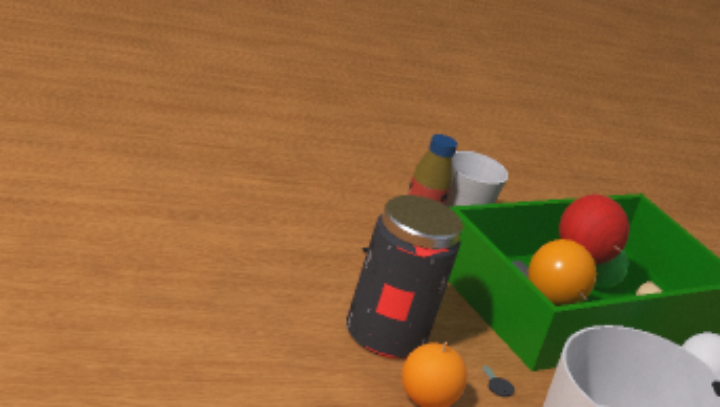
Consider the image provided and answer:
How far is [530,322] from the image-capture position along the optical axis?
1.355 metres

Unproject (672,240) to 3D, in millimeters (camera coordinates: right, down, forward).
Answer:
(378, 46, 1573)

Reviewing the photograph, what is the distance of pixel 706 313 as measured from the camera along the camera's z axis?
146.7 cm

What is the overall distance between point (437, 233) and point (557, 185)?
1.776ft

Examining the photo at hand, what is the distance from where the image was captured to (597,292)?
5.010 feet

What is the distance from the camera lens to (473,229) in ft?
4.687

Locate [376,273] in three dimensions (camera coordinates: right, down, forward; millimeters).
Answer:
(17, 67, 1280)

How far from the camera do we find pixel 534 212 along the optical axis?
1527mm

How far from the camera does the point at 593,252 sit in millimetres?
1451

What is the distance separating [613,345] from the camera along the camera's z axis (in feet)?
4.248

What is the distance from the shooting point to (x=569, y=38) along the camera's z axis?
2.302 metres

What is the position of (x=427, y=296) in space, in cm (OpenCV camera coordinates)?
(6.5, 9.0, 128.2)

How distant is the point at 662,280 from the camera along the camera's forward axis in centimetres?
159.2
